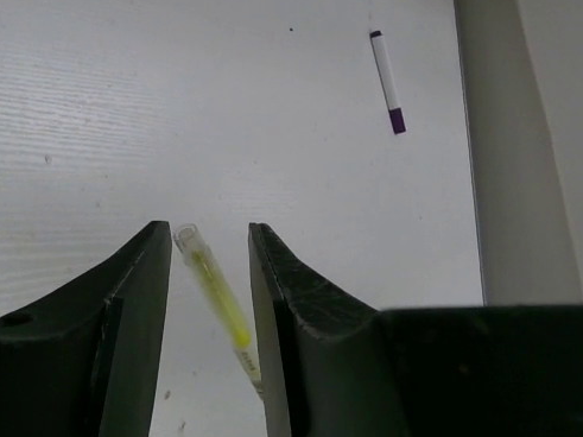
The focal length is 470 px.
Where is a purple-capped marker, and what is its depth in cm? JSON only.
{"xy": [378, 39], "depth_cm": 53.6}
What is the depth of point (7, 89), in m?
0.260
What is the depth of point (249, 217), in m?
0.377
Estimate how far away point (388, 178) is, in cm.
53.2
